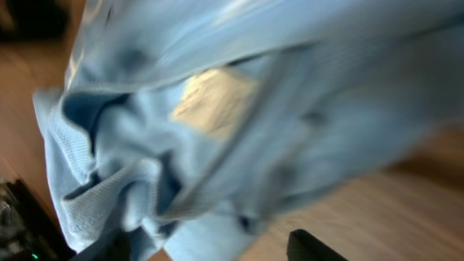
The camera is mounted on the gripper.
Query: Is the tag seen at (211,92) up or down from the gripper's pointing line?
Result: Up
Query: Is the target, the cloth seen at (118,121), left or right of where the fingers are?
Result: Left
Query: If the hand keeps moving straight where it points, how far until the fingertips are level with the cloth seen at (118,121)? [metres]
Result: 0.063 m
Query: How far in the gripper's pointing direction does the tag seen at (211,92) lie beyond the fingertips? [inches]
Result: 1.4 in
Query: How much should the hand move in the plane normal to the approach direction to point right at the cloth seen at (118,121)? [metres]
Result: 0.049 m left / 0.023 m up
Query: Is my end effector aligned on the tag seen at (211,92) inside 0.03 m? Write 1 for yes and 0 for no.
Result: 0
